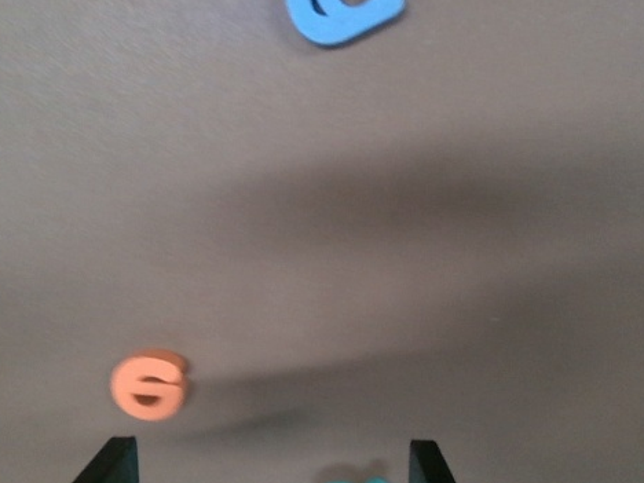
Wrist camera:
- Can you tell if the spot at column 178, row 3 is closer to the camera than the spot at column 0, row 472? Answer in JSON.
- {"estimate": true}
- Let me know the depth of the spot at column 274, row 209. In mm, please. Answer in JSON.
- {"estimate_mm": 184}
- How far apart, point to point, are the spot at column 274, row 209 and the spot at column 178, row 248? In mm, please. Answer in JSON.
- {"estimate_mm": 37}
